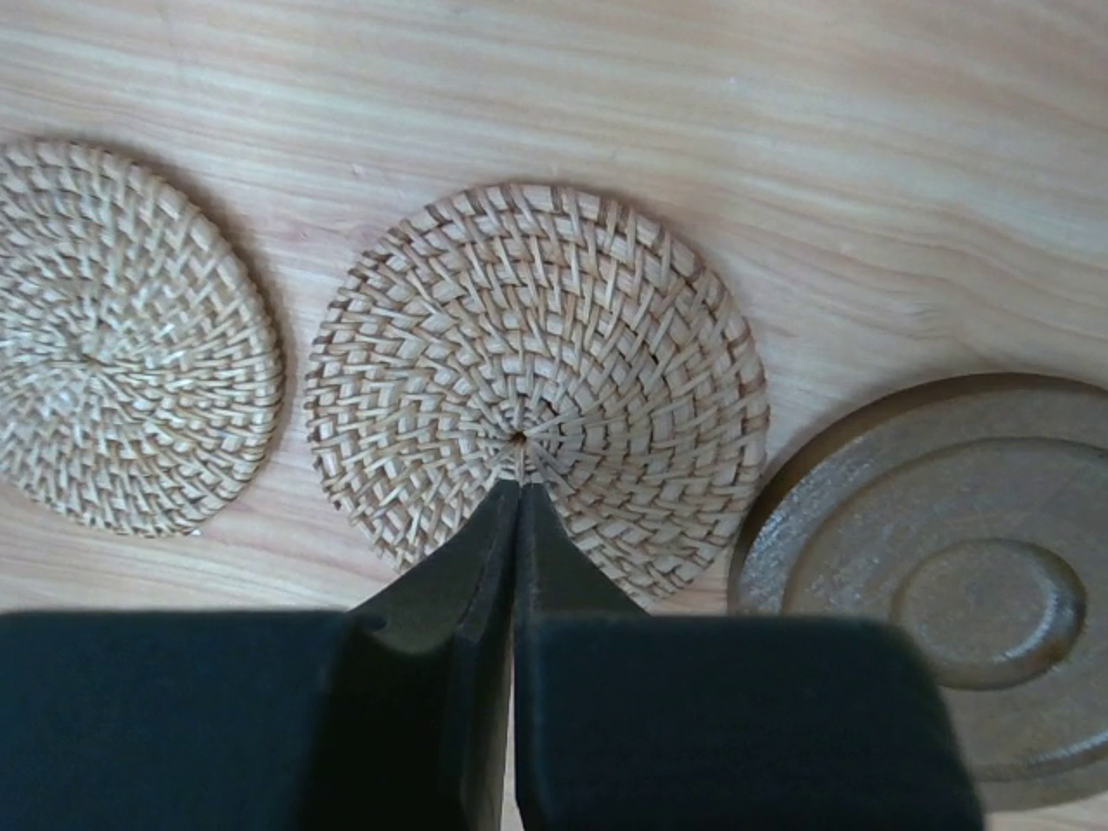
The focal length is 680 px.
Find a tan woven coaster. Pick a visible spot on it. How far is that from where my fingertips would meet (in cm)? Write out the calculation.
Where the fingertips would meet: pixel (519, 499), depth ~ 14.9 cm
Tan woven coaster: pixel (537, 373), depth ~ 15.0 cm
Ahead = object depth - fingertip depth = 15.0 - 14.9 = 0.1 cm
Right of the fingertips ~ 0.4 cm
Down from the fingertips ~ -2.8 cm
Total distance = sqrt(ahead**2 + right**2 + down**2) = sqrt(0.1**2 + 0.4**2 + (-2.8)**2) = 2.8 cm
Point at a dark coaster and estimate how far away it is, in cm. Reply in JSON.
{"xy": [970, 589], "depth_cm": 15.1}
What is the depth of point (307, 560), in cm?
18.2
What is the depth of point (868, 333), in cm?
14.1
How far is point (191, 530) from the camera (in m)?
0.178
